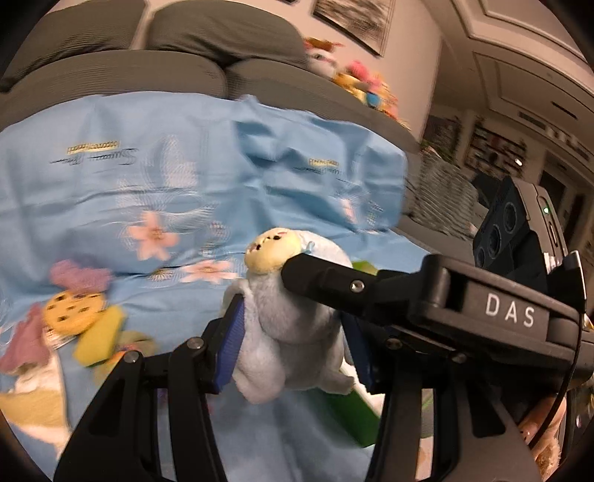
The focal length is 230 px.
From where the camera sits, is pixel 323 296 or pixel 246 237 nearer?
pixel 323 296

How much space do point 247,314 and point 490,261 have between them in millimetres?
160

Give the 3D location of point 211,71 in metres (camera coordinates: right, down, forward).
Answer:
(-0.222, -0.443, 0.432)

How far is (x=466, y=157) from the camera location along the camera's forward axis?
3.025 m

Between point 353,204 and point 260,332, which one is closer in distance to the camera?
point 260,332

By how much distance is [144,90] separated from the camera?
1.051ft

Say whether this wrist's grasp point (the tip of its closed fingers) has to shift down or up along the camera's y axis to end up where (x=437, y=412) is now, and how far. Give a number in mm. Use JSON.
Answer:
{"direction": "down", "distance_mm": 23}

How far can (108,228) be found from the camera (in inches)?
10.52

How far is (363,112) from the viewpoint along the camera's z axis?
0.832 meters

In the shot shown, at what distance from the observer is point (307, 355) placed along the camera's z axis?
0.118 meters

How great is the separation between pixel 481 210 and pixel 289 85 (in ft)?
4.187

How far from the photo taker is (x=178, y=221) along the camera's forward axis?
13.52 inches

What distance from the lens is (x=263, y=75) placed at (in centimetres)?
51.5

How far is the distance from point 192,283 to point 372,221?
59.2 cm

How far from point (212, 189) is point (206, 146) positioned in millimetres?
79

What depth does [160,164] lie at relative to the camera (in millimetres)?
311

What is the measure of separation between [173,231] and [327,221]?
15.97 inches

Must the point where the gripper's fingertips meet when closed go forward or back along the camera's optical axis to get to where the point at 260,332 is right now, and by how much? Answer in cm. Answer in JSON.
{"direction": "back", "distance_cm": 1.9}

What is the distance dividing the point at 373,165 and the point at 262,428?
66.4 cm

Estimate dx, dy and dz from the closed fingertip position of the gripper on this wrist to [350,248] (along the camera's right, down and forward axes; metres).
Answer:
(0.141, -0.019, 0.466)

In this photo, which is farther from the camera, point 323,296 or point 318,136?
point 318,136

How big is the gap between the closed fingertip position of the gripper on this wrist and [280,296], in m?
0.026

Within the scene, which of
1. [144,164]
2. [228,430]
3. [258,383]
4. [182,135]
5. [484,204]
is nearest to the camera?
[258,383]

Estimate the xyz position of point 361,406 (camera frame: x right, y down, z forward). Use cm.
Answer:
(6.4, 16.5, 18.0)

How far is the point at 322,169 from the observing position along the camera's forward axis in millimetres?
512

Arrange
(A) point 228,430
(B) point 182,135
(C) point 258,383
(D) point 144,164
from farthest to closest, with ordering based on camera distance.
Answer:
(B) point 182,135, (D) point 144,164, (A) point 228,430, (C) point 258,383

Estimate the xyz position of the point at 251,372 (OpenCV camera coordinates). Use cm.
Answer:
(-2.5, 7.1, 10.9)
